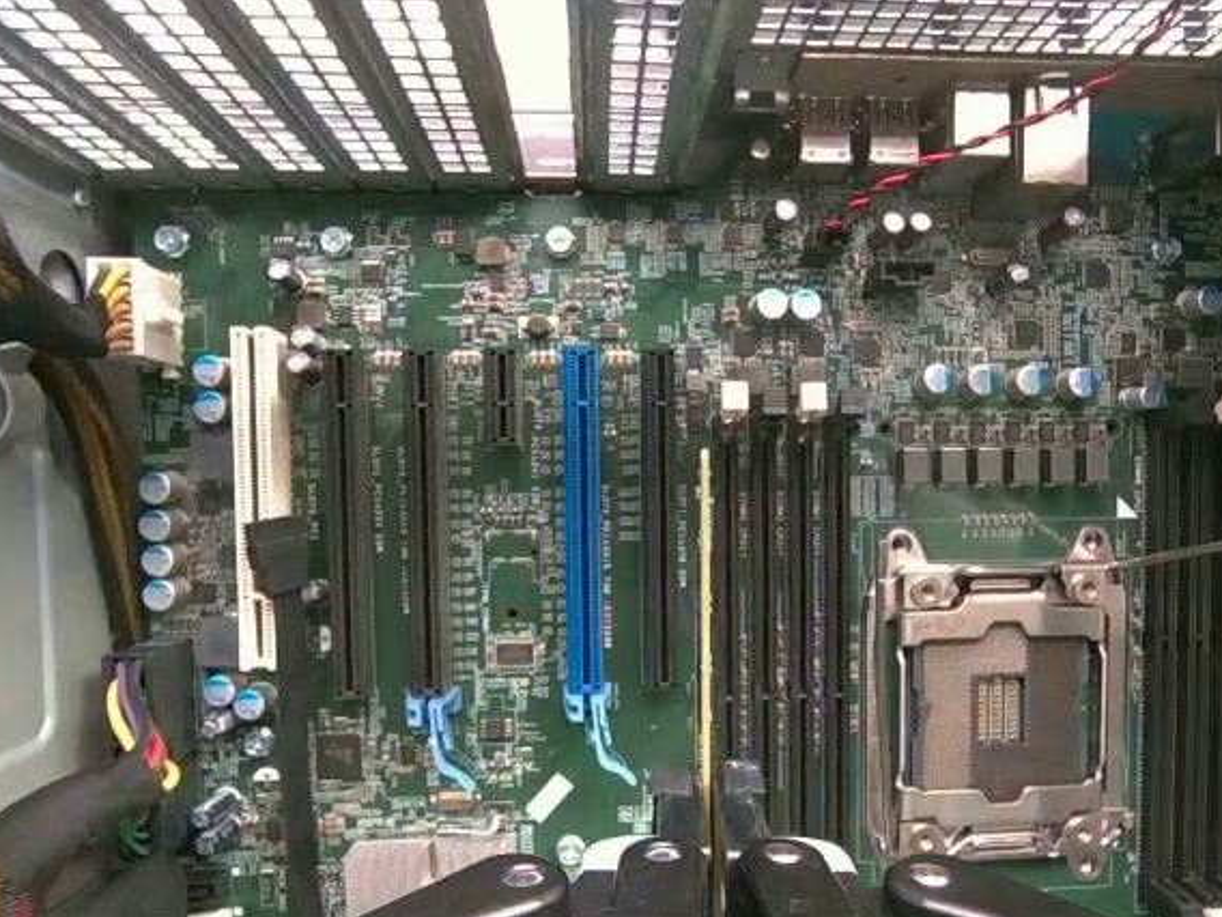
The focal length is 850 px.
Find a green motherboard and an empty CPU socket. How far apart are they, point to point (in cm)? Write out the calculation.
Green motherboard: at (476, 317), depth ≈ 22.8 cm
Empty CPU socket: at (999, 694), depth ≈ 24.1 cm
Offset across the image ≈ 18.0 cm
Depth offset = 24.1 - 22.8 = 1.3 cm
Straight-line distance = √(offset across the image² + depth offset²) = √(18.0² + 1.3²) = 18.0 cm
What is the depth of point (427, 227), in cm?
22.6
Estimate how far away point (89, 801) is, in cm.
16.4
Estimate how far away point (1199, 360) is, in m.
0.240
